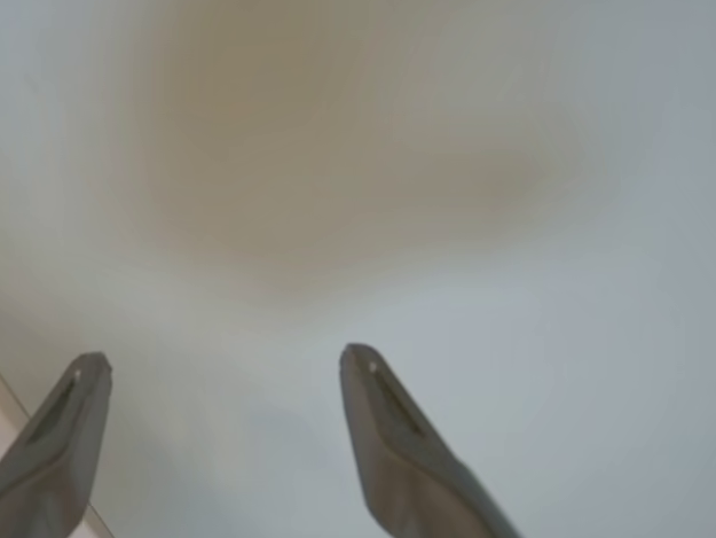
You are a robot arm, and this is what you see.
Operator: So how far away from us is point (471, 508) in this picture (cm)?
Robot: 7.6
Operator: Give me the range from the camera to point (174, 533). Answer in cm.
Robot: 28.1
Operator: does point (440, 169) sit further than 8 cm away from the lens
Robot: Yes.
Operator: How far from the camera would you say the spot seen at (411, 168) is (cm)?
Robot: 17.6
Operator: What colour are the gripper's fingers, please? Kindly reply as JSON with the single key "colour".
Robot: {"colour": "grey"}
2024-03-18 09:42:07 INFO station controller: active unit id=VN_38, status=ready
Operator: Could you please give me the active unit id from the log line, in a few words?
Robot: The id is VN_38.
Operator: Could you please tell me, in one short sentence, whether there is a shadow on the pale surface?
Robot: Yes, there is a soft shadow on the pale surface.
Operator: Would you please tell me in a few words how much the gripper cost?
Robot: Can't tell from the photo.
